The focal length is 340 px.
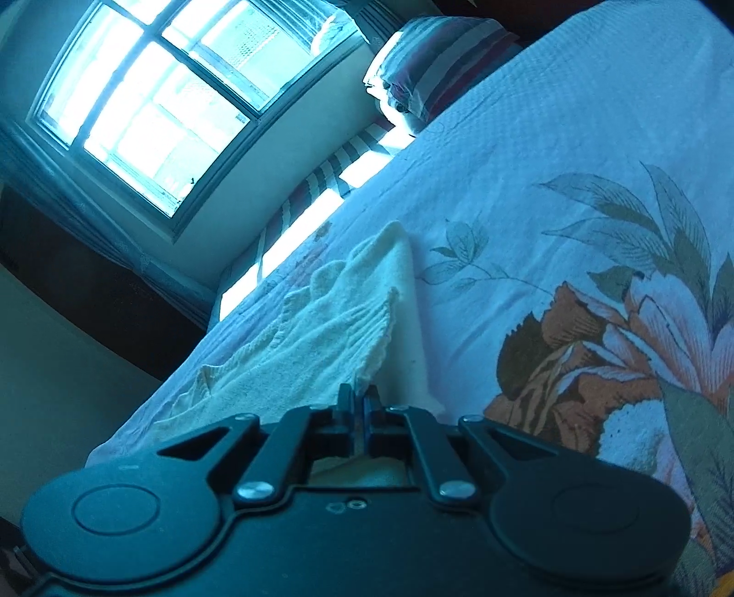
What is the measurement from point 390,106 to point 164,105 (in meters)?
1.32

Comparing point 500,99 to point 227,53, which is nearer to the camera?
point 500,99

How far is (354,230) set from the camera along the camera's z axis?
1.046ft

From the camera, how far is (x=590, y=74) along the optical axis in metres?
0.18

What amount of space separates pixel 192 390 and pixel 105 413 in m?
2.38

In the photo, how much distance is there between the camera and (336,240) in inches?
13.10

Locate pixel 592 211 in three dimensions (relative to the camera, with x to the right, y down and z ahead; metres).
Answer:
(0.119, -0.053, 0.142)

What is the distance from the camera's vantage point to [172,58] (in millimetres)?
1245

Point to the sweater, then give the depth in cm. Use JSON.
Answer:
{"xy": [339, 335], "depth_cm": 19.3}

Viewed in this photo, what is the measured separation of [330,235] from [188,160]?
72.63 inches

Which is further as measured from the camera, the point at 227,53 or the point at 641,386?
the point at 227,53

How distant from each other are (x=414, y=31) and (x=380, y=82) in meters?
0.26

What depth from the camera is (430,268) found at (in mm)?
213

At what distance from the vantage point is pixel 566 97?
193mm

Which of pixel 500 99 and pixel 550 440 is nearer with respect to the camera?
pixel 550 440

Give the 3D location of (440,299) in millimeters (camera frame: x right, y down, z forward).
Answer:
(45, -9, 192)

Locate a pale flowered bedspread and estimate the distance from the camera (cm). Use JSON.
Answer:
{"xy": [574, 193], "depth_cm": 15.6}

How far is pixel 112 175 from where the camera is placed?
1563 mm

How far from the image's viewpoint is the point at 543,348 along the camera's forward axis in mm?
132
